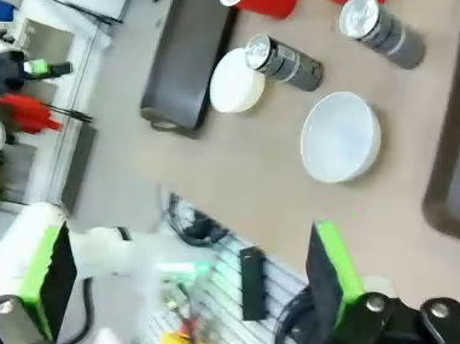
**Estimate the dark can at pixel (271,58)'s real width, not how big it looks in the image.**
Edge to edge, the dark can at pixel (271,58) spans 4.8 cm.

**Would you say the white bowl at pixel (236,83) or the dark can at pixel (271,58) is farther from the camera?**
Between the white bowl at pixel (236,83) and the dark can at pixel (271,58), the more distant from the lens is the white bowl.

